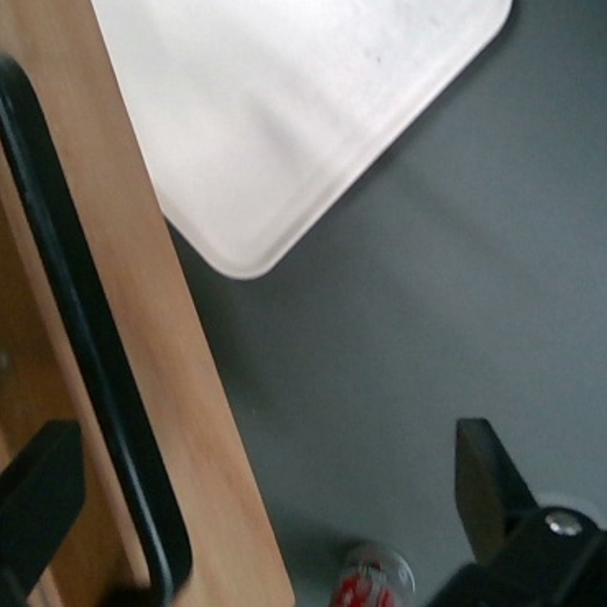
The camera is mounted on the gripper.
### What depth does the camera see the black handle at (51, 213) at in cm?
17.3

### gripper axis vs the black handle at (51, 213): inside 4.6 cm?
no

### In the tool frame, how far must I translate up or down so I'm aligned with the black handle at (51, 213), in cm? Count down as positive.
-5.1

